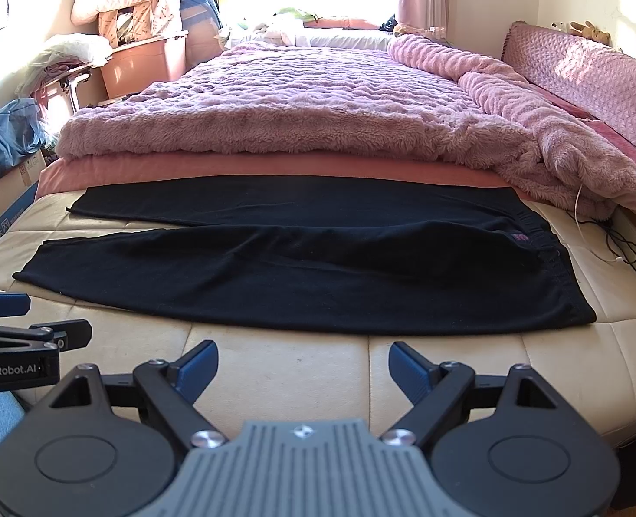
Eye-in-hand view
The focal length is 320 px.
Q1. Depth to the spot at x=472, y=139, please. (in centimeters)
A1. Close to 61.3 centimeters.

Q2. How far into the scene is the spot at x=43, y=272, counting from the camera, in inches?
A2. Roughly 14.3 inches from the viewpoint.

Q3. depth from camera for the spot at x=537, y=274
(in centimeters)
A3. Roughly 40.9 centimeters from the viewpoint.

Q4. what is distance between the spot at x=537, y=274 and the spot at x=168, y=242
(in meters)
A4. It's about 0.550 meters.

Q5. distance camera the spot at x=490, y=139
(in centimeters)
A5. About 60.6 centimeters from the camera.

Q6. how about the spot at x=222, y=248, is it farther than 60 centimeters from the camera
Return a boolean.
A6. False

